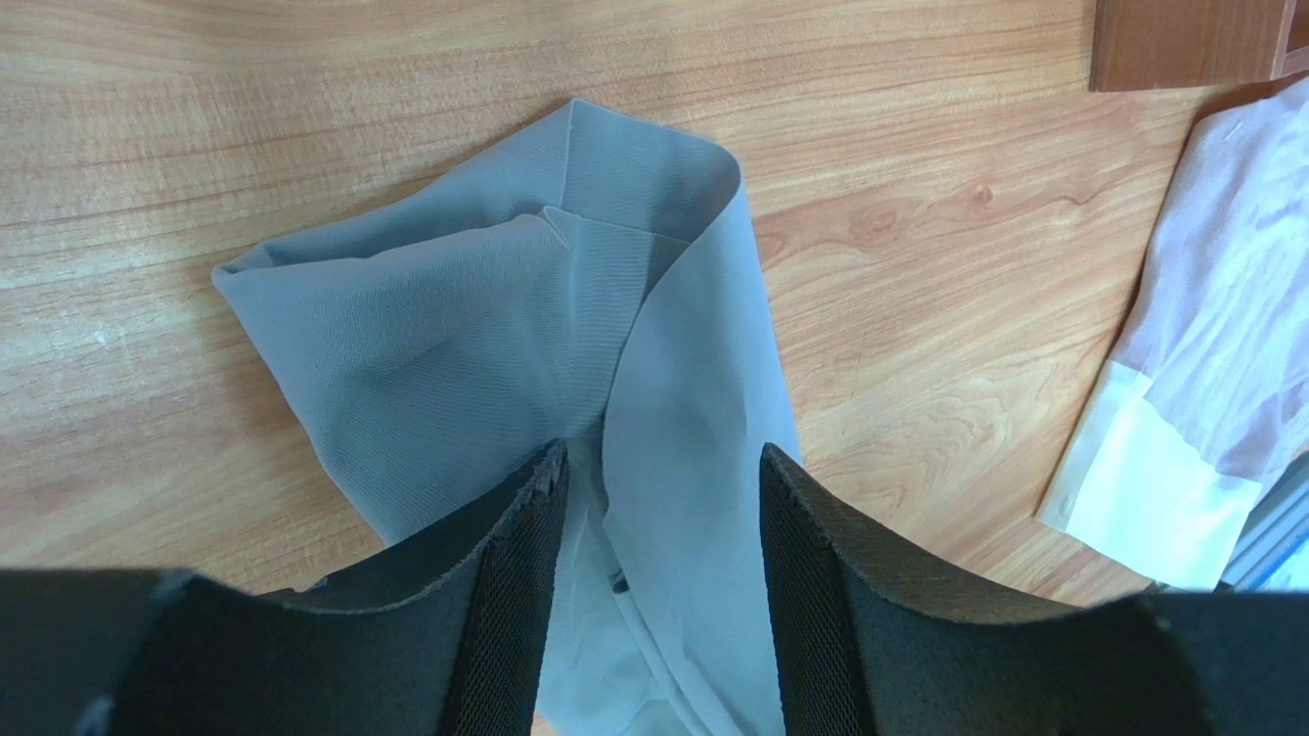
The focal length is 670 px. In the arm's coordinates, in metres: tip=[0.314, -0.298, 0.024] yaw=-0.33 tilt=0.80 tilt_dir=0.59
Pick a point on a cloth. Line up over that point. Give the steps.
Cloth: pixel (1192, 427)
Spot straight below the gripper: (636, 443)
Gap right in the image ~ 0.340 m
Gap up in the image ~ -0.060 m (as if seen from straight overhead; perspective puts the point's pixel above the landing spot)
Image right, in the arm's axes = (cos(yaw), sin(yaw)) = (cos(-0.33), sin(-0.33)) = (0.946, -0.324)
Image up, in the arm's axes = (-sin(yaw), cos(yaw)) = (0.324, 0.946)
Move = gap right * image right + gap up * image up = 0.340 * (0.946, -0.324) + (-0.060) * (0.324, 0.946) = (0.302, -0.167) m
Goal = tip + move = (0.314, -0.298) + (0.302, -0.167) = (0.616, -0.465) m
Distance to move = sqrt(0.302**2 + (-0.167)**2) = 0.345 m
Already lined up (within 0.02 m)? 0.345 >= 0.02, so no
